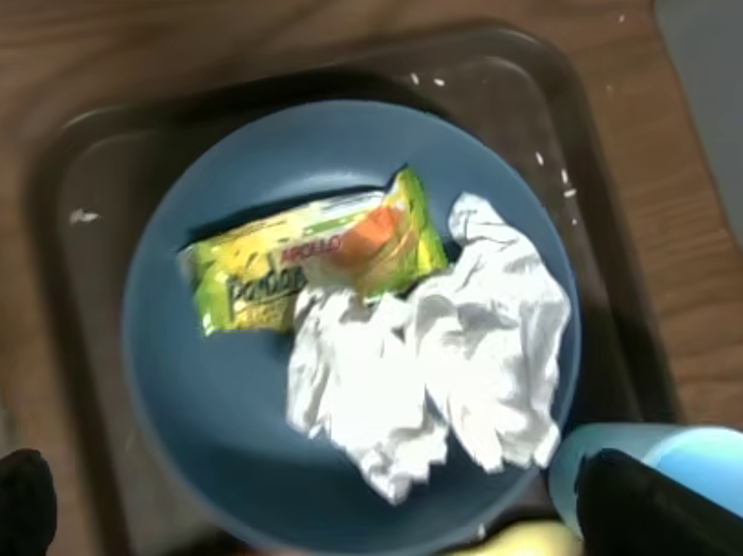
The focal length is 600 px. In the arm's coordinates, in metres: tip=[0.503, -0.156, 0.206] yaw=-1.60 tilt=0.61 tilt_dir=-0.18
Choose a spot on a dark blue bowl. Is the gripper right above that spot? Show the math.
Dark blue bowl: pixel (220, 401)
Spot straight below the gripper: (267, 397)
Gap right in the picture ≈ -0.023 m
Gap up in the picture ≈ -0.002 m
Picture right, in the arm's axes = (cos(yaw), sin(yaw)) = (cos(-1.60), sin(-1.60)) = (-0.029, -1.000)
Picture up, in the arm's axes = (-sin(yaw), cos(yaw)) = (1.000, -0.029)
Move = gap right · picture right + gap up · picture up = -0.023 · (-0.029, -1.000) + (-0.002) · (1.000, -0.029) = (-0.001, 0.023) m
New position = tip + move = (0.503, -0.156) + (-0.001, 0.023) = (0.502, -0.133) m
Distance to move = √((-0.001)² + 0.023²) = 0.023 m
Lined up (within 0.02 m)? 0.023 ≥ 0.02, so no
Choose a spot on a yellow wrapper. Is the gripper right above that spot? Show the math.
Yellow wrapper: pixel (310, 258)
Spot straight below the gripper: (267, 397)
Gap right in the picture ≈ 0.019 m
Gap up in the picture ≈ 0.068 m
Picture right, in the arm's axes = (cos(yaw), sin(yaw)) = (cos(-1.60), sin(-1.60)) = (-0.029, -1.000)
Picture up, in the arm's axes = (-sin(yaw), cos(yaw)) = (1.000, -0.029)
Move = gap right · picture right + gap up · picture up = 0.019 · (-0.029, -1.000) + 0.068 · (1.000, -0.029) = (0.067, -0.021) m
New position = tip + move = (0.503, -0.156) + (0.067, -0.021) = (0.570, -0.177) m
Distance to move = √(0.067² + (-0.021)²) = 0.070 m
Lined up (within 0.02 m)? 0.070 ≥ 0.02, so no
